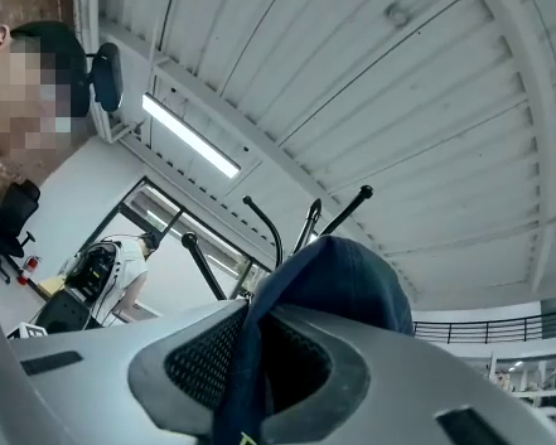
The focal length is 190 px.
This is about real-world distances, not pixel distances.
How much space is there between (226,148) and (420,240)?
8.085 feet

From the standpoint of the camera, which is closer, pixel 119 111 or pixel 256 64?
pixel 256 64

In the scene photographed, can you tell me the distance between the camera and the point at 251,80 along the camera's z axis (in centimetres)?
128.5

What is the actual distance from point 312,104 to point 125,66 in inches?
87.07

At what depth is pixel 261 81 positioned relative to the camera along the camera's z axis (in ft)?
4.171

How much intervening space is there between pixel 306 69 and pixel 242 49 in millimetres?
511

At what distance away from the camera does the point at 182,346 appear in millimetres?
65

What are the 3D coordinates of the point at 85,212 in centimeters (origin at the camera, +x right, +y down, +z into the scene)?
(-294.3, -11.8, 207.9)

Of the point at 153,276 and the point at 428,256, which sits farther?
the point at 153,276

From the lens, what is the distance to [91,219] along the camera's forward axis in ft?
7.023

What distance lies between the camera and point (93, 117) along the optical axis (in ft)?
5.853

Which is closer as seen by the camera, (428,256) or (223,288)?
(428,256)

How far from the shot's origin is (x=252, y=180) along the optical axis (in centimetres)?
234.3

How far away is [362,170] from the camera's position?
160.8 cm

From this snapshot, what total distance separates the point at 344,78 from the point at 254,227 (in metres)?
2.744

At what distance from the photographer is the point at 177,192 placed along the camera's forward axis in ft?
10.078

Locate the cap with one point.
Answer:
(343,285)

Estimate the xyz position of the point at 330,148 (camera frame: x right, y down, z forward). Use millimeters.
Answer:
(465, -634, 1559)
